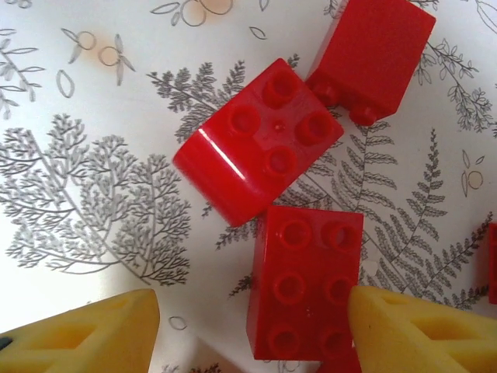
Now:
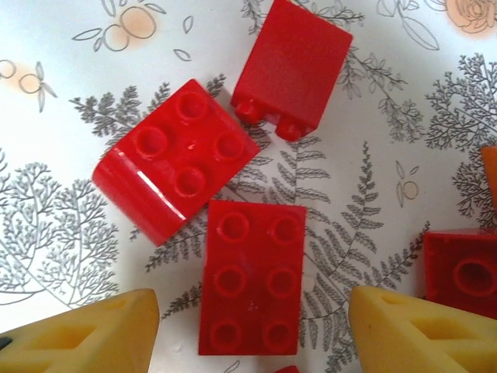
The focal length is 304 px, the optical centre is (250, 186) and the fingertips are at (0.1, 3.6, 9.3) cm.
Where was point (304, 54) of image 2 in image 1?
[385, 37]
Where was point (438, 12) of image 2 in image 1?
out of view
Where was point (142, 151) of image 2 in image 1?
[231, 129]
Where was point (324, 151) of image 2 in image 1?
[393, 136]
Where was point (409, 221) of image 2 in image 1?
[472, 211]
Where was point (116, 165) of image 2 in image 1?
[203, 143]
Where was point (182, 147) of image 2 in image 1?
[271, 126]
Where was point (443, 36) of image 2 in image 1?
out of view
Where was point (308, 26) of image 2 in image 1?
[391, 8]
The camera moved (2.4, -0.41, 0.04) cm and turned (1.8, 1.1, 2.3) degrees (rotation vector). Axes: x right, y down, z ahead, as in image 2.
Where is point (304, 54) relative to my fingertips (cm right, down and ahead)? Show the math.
In image 1: (385, 37)
Lens distortion: small
Without the rotation = (385, 37) rotated by (-1.8, -1.1, -2.3) degrees = (370, 45)
Shift in x = 370 - 304 = 66 px
Pixels from centre = 370 - 250 = 120 px
Depth = (focal length * move right - pixels from centre * move ahead) / shift = (304 * 2.4 - 120 * 0.04) / 66 = (729.6 - 4.8) / 66 = 724.8 / 66 = 11.0 cm
Right of the camera = (x - centre x) * depth / focal length = (304 - 250) * 11.0 / 304 = 2.0 cm
Down from the camera = (y - centre y) * depth / focal length = (54 - 186) * 11.0 / 304 = -4.8 cm
Offset = (right, down, depth) - fingertips = (2.0, -4.8, 11.0) - (0.1, 3.6, 9.3) = (1.9, -8.4, 1.7) cm
Would closing now pinch that exact spot? no
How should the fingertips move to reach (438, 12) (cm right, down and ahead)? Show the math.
In image 1: out of view, so can't triangulate
Depth by eye ~ 13.2 cm
Right of the camera = (x - centre x) * depth / focal length = (438 - 250) * 13.2 / 304 = 8.2 cm
Down from the camera = (y - centre y) * depth / focal length = (12 - 186) * 13.2 / 304 = -7.6 cm
Offset = (right, down, depth) - fingertips = (8.2, -7.6, 13.2) - (0.1, 3.6, 9.3) = (8.1, -11.2, 3.9) cm
Would closing now pinch that exact spot? no
